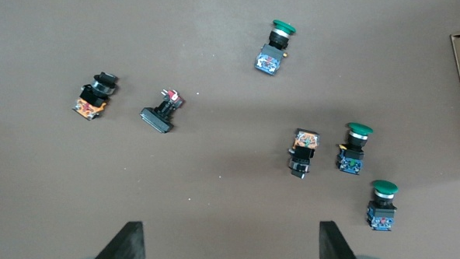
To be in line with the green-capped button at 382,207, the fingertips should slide 23.1 centimeters to the right.
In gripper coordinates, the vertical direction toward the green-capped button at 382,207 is down.
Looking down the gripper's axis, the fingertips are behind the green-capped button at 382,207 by 31.4 centimeters.
